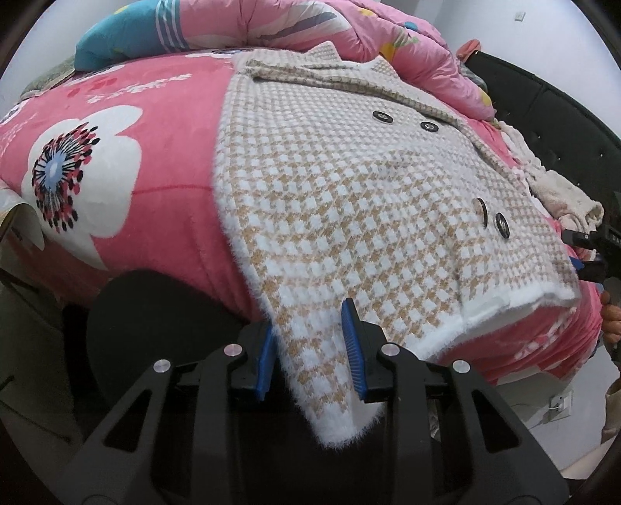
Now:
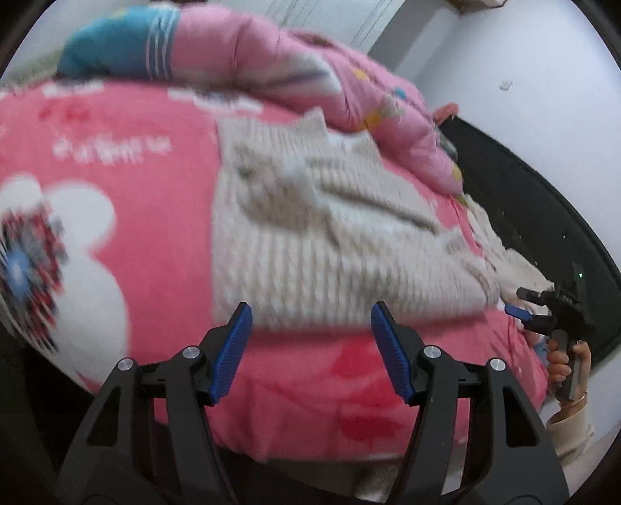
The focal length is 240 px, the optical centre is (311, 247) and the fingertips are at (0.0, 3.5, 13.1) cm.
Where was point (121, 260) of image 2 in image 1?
[143, 129]
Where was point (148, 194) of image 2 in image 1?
[170, 98]
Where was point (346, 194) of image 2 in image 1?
[356, 84]
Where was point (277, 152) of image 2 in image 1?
[286, 63]
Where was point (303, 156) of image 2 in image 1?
[311, 64]
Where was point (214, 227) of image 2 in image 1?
[226, 100]
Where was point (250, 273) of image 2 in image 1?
[259, 129]
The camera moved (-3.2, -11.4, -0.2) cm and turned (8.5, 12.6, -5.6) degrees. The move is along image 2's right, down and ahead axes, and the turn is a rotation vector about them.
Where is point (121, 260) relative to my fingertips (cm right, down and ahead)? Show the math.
In image 1: (143, 129)
Lens distortion: too large to triangulate
Depth ≈ 14.3 cm
Right of the camera ≈ -14.9 cm
Down from the camera ≈ 1.0 cm
From the fingertips = (right, down, depth) - fingertips = (-14.9, 1.0, 14.3) - (0.0, 3.5, 13.1) = (-14.9, -2.5, 1.2) cm
Between the fingers? no
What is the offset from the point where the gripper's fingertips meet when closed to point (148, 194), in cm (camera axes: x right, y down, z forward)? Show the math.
In image 1: (170, 98)
Lens distortion: too large to triangulate
Depth ≈ 19.5 cm
Right of the camera ≈ -16.4 cm
Down from the camera ≈ -5.3 cm
From the fingertips = (right, down, depth) - fingertips = (-16.4, -5.3, 19.5) - (0.0, 3.5, 13.1) = (-16.4, -8.8, 6.4) cm
Between the fingers? no
